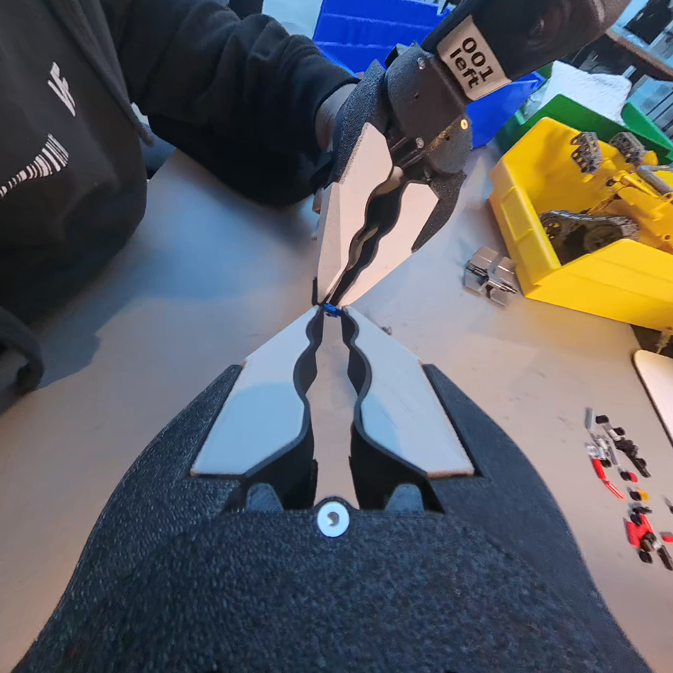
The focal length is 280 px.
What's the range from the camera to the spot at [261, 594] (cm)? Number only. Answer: 4
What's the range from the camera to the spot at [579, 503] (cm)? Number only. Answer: 23
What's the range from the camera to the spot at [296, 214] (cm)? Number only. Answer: 28
